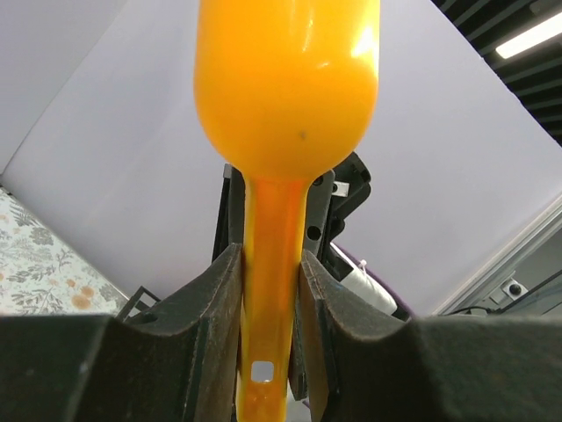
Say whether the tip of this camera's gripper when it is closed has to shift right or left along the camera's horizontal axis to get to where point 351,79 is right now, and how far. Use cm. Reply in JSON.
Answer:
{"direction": "right", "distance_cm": 2.1}

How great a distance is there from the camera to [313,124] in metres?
0.089

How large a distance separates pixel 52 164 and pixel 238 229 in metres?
0.855

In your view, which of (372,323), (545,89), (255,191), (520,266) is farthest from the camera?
(545,89)

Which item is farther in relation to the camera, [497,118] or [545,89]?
[545,89]

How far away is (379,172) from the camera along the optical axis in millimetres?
795

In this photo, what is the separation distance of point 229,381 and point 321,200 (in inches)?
4.72

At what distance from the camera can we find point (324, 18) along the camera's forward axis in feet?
0.277

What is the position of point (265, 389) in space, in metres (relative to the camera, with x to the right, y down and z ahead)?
(-0.003, 0.070, 0.136)

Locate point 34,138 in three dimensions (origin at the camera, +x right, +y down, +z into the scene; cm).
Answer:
(-58.8, -18.6, 83.6)

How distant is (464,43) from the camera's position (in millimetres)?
739

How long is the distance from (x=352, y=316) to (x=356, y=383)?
2.1cm

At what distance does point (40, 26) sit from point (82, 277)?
556 millimetres

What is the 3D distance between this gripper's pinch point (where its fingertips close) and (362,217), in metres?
0.697

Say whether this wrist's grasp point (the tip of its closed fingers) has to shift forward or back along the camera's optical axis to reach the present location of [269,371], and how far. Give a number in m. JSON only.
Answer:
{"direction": "back", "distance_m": 0.018}

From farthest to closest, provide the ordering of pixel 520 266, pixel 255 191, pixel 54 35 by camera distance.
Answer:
pixel 520 266
pixel 54 35
pixel 255 191

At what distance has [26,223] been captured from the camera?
2.563ft

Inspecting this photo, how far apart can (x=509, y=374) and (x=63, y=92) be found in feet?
3.254

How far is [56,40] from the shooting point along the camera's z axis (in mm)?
755

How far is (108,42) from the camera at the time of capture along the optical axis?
31.16 inches

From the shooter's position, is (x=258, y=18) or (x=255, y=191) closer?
(x=258, y=18)

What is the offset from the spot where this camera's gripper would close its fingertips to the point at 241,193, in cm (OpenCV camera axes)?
(-1.7, -2.9, 4.6)

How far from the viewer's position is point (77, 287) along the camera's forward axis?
0.741 m

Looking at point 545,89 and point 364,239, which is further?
point 545,89

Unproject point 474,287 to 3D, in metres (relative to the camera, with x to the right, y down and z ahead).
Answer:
(0.476, 0.172, 0.809)

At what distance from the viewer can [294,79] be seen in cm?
8.4

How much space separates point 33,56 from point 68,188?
30.1 centimetres
